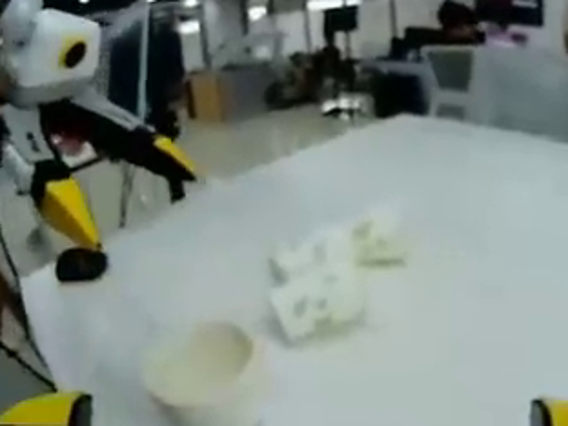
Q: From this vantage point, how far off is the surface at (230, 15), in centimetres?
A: 535.5
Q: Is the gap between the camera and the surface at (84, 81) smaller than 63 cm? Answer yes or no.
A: Yes
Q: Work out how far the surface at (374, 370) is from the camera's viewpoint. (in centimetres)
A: 31.1
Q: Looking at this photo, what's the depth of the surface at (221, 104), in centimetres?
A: 510.3
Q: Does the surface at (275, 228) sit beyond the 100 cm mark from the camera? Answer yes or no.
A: No
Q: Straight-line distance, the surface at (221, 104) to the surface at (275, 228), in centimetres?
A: 484.1
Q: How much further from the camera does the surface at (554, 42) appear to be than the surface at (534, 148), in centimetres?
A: 156.9
